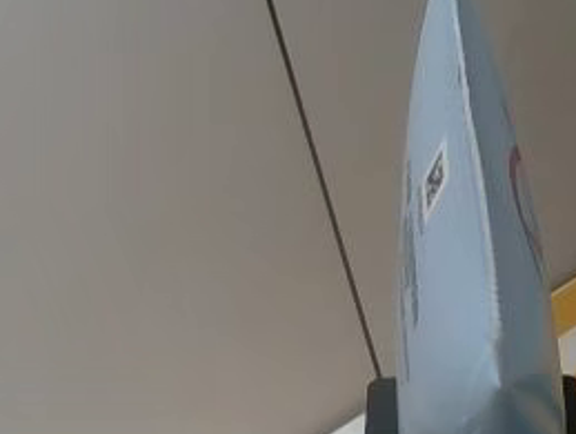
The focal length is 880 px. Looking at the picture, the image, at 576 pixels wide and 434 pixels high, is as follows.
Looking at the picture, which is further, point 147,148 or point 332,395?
point 332,395

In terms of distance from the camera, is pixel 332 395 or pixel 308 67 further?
pixel 332 395

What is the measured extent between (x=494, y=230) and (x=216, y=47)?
45.6cm

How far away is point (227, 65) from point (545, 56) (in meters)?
0.287

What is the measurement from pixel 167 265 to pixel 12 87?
5.55 inches

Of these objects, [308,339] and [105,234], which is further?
[308,339]

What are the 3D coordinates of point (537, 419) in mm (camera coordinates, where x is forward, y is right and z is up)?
(119, 35, -29)

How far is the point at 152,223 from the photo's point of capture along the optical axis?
56.4cm

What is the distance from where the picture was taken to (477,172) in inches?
5.06

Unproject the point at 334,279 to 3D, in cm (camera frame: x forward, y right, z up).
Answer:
(65.7, 3.6, -4.7)

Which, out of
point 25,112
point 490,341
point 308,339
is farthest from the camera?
point 308,339

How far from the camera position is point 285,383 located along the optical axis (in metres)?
0.650

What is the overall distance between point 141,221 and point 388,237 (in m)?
0.202

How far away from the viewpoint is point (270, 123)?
23.47 inches

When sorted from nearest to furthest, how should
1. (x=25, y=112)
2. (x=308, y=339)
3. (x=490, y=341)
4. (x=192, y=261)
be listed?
(x=490, y=341) → (x=25, y=112) → (x=192, y=261) → (x=308, y=339)

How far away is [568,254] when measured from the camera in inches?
31.11

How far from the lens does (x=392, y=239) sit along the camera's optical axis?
26.68 inches

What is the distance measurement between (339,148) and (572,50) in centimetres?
24.0

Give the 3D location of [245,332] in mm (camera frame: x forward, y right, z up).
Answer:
(620, -28, -81)

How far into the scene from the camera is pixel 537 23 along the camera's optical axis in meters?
0.695

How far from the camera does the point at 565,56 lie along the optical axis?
723 millimetres

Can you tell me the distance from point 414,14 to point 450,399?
54.1cm

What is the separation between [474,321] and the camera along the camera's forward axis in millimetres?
122
